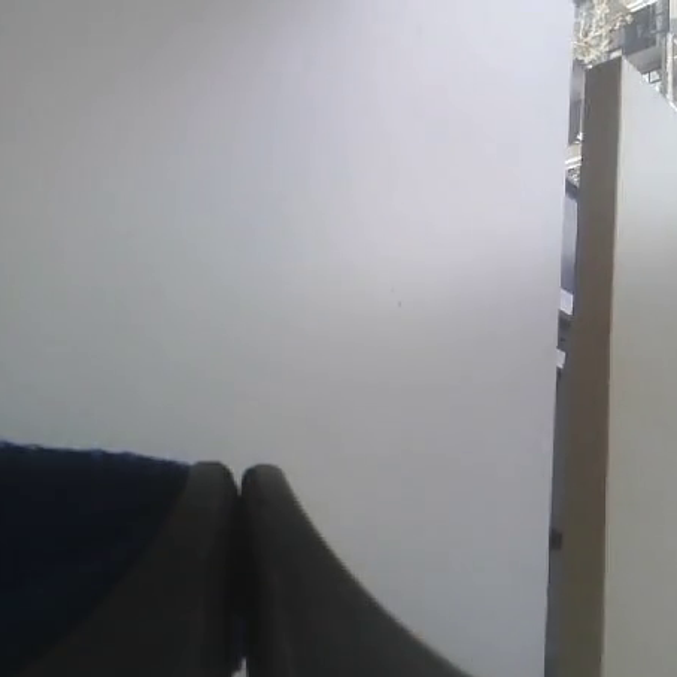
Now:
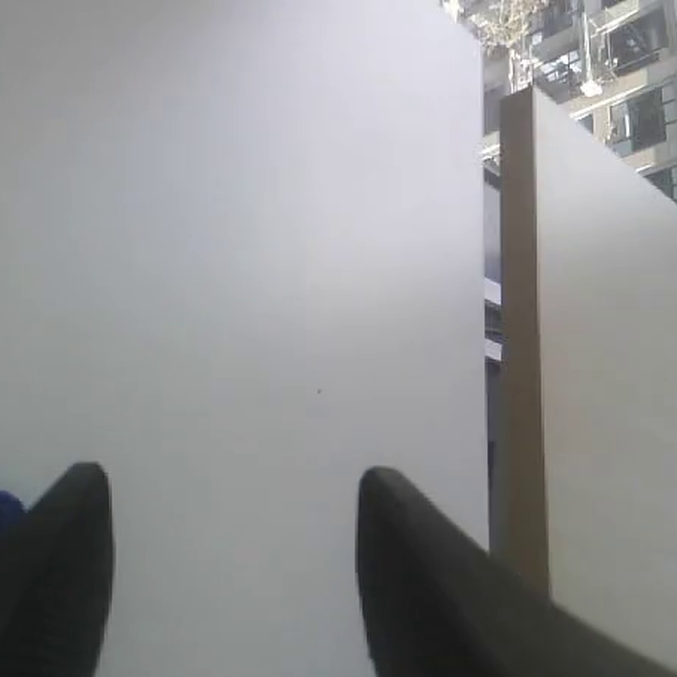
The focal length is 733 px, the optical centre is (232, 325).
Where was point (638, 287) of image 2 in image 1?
out of view
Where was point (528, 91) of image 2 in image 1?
[616, 64]
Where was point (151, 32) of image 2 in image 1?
out of view
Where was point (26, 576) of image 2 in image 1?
on the gripper
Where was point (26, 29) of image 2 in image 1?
out of view
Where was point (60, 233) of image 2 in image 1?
[178, 117]
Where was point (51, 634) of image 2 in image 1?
on the gripper
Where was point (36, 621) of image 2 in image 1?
on the gripper
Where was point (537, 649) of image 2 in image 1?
on the gripper
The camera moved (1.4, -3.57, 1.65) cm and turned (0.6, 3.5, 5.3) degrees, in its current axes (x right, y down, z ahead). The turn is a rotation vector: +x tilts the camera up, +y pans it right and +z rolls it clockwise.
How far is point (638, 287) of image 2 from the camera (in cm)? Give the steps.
Match in image 1: out of view, so can't triangulate
Estimated depth ≈ 55.2 cm
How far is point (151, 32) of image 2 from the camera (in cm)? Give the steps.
Match in image 1: out of view, so can't triangulate
Estimated depth ≈ 26.9 cm
